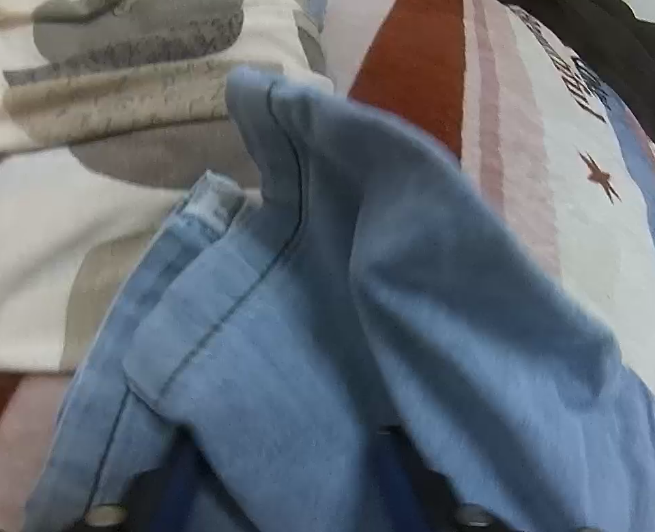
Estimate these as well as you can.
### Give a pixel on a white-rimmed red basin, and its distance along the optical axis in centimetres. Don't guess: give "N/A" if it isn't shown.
N/A

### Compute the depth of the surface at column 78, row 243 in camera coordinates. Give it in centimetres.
12.7 cm

